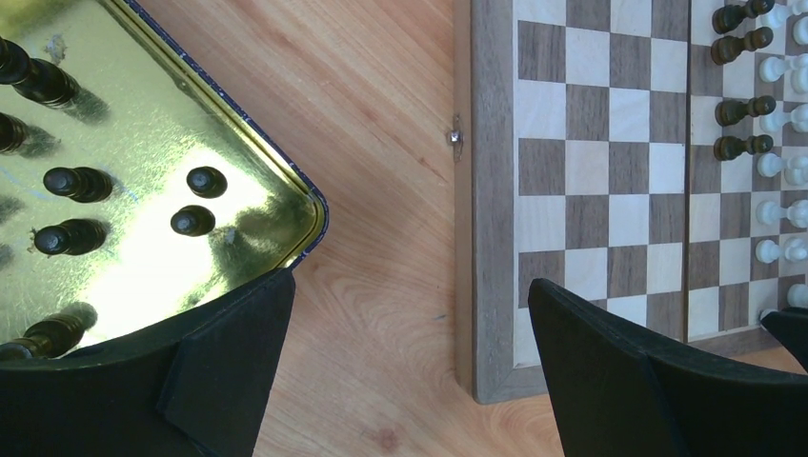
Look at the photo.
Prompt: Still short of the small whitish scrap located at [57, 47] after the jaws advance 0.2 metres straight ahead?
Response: no

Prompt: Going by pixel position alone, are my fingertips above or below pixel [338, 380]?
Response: above

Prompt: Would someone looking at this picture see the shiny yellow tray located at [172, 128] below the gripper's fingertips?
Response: no

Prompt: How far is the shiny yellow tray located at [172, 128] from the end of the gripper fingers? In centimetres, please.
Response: 13.4 centimetres

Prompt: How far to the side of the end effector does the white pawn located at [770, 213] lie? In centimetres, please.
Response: right by 24.1 centimetres

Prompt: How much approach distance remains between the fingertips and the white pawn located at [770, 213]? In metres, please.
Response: 0.108 metres

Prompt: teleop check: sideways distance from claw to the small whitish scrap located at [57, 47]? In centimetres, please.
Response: left by 15.0 centimetres

